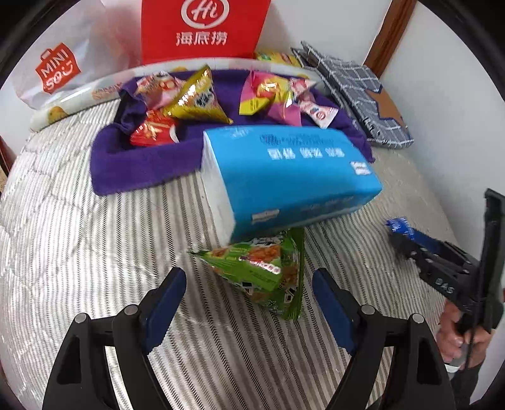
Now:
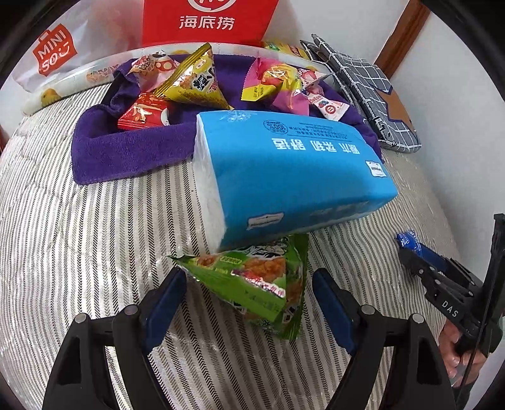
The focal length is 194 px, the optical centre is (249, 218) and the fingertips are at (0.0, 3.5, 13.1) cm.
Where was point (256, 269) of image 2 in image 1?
[257, 254]
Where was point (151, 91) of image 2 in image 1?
[157, 109]
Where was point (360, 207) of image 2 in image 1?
[347, 201]
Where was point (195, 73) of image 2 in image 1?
[197, 93]
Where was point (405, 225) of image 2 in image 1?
[396, 214]
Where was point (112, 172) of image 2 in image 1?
[130, 183]
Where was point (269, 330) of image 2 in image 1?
[274, 311]
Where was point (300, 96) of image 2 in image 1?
[291, 107]
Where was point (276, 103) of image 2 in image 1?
[270, 114]
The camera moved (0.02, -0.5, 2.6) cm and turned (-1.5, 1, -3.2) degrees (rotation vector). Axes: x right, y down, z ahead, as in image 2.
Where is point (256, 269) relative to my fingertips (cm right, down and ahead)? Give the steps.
Same point in image 1: (257, 254)
Lens distortion: small
With the camera's turn undone = (257, 254) rotated by (1.5, -1, 3.2) degrees = (252, 249)
Parallax in y = 249 - 269 = -20 px
Pixels from centre = 249 - 218 = 31 px
Depth = (focal length × move down - pixels from centre × move ahead) / parallax = (194 × (-0.5) - 31 × 2.6) / (-20) = (-97 - 80.6) / (-20) = -177.6 / (-20) = 8.9 cm
Right of the camera = (x - centre x) × depth / focal length = (256 - 249) × 8.9 / 194 = 0.3 cm
Down from the camera = (y - centre y) × depth / focal length = (269 - 218) × 8.9 / 194 = 2.3 cm
Offset = (right, down, depth) - fingertips = (0.3, 2.3, 8.9) - (0.0, 3.5, 13.1) = (0.3, -1.2, -4.2) cm
Between the fingers? no
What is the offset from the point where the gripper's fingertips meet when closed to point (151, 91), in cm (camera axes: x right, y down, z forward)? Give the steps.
Same point in image 1: (157, 109)
Lens distortion: too large to triangulate
Depth ≈ 16.7 cm
Right of the camera ≈ -11.4 cm
Down from the camera ≈ -14.8 cm
Offset = (right, down, depth) - fingertips = (-11.4, -14.8, 16.7) - (0.0, 3.5, 13.1) = (-11.4, -18.3, 3.6) cm
Between the fingers? no
